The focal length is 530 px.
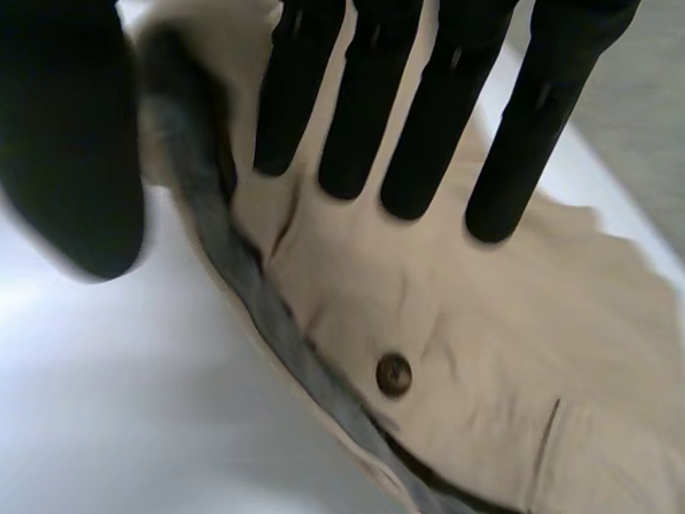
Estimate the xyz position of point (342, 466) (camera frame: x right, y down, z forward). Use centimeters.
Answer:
(0.0, 11.4, 28.7)

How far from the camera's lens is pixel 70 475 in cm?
23.2

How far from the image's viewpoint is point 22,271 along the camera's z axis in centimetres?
27.3

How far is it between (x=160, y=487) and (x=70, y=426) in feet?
0.172

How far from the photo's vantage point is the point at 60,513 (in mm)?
223

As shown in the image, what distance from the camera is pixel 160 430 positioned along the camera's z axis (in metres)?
0.259

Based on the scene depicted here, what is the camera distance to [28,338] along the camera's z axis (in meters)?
0.257

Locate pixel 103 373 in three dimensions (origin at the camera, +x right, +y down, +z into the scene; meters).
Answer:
(-0.123, 0.060, 0.262)

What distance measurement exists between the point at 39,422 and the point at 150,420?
0.168 feet

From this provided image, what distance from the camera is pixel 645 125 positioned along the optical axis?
28.59 inches

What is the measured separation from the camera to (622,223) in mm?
662

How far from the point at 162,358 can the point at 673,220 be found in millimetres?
675

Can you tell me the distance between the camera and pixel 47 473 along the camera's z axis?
22.9 centimetres

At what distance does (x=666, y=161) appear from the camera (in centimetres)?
70.6

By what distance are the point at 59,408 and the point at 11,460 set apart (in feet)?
0.097

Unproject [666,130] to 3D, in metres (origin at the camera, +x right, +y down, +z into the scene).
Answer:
(0.417, -0.162, 0.707)

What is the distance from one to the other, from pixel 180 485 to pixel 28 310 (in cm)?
12.0
